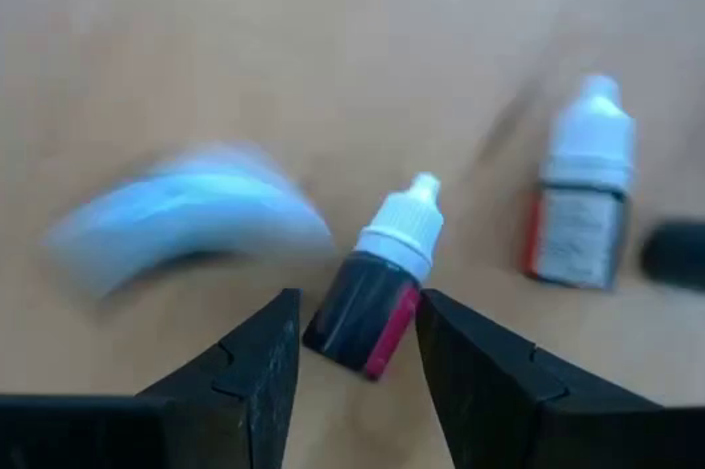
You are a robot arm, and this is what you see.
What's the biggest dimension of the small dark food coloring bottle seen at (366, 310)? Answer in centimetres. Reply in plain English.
At full length, the small dark food coloring bottle seen at (366, 310) measures close to 4.9 cm.
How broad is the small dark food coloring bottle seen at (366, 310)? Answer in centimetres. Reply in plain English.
The physical width of the small dark food coloring bottle seen at (366, 310) comes out to 1.7 cm.
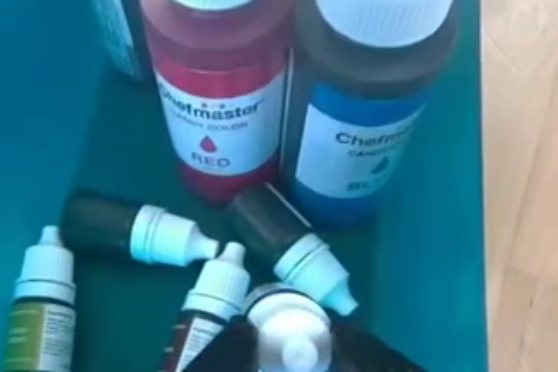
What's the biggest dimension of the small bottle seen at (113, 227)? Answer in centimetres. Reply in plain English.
At full length, the small bottle seen at (113, 227) measures close to 5.1 cm.
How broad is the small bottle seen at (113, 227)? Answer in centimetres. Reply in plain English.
The physical width of the small bottle seen at (113, 227) comes out to 1.7 cm.
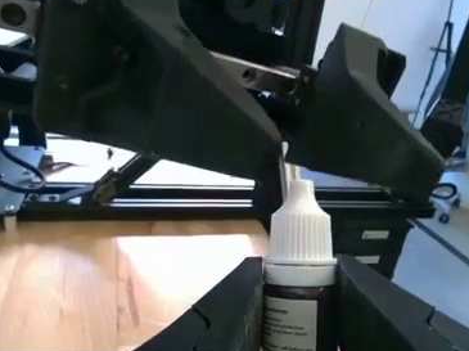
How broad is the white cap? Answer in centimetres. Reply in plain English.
The physical width of the white cap comes out to 1.4 cm.
